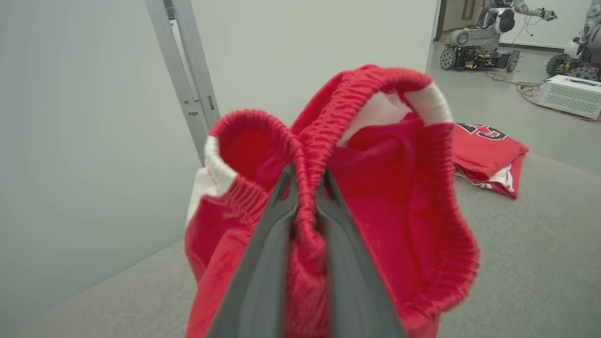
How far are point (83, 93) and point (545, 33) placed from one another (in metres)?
3.546

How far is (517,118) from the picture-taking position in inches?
55.20

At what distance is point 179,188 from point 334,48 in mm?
606

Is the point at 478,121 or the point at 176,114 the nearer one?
the point at 176,114

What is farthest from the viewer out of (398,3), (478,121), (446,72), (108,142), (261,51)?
(446,72)

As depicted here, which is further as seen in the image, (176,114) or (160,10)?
(176,114)

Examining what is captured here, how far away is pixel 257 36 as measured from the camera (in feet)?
1.890

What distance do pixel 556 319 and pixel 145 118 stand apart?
0.721 m

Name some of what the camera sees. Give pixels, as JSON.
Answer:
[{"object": "band", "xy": [385, 186]}, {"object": "white box", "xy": [575, 94]}]

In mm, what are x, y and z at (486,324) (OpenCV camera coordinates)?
(196, 164, 254)

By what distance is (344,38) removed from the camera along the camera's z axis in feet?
2.409

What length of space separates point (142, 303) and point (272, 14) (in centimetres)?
63.0

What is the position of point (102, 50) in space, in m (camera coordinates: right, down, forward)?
(-0.366, -0.219, 0.418)

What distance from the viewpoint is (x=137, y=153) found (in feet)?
1.742

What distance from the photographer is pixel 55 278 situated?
533mm

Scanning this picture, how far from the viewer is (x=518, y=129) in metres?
1.307

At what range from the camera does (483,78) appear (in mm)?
1969

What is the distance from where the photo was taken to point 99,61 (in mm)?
423
